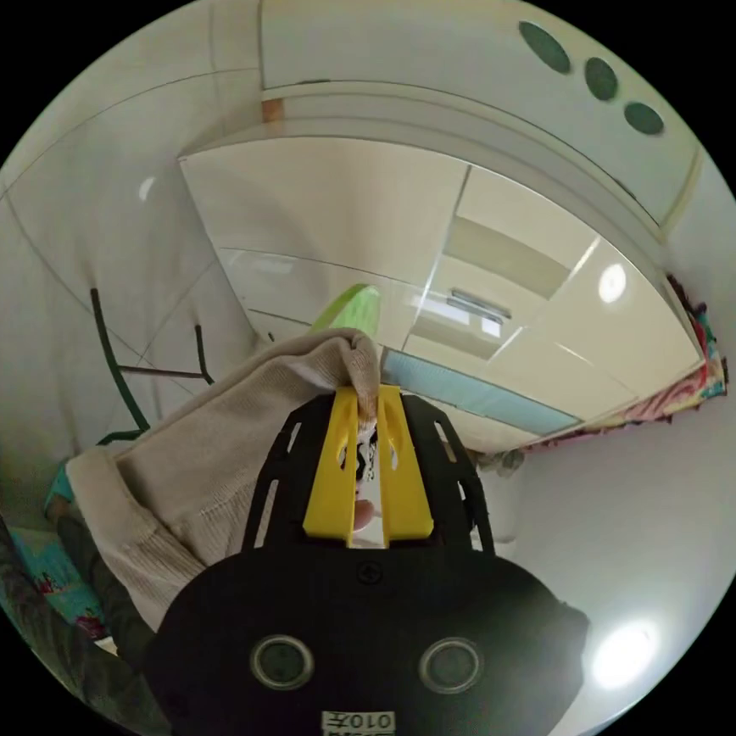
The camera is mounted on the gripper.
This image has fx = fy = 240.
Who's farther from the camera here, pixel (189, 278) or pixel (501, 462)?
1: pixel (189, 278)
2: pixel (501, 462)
2
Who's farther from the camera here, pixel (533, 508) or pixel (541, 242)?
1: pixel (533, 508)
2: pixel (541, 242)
1
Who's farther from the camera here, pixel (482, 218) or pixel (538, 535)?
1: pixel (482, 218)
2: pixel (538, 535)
2
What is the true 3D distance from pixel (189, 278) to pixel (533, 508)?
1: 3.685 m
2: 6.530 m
1
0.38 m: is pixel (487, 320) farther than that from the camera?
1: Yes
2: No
1
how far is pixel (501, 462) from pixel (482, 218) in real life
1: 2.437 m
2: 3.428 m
1
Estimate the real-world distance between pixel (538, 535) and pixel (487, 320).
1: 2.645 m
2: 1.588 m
1
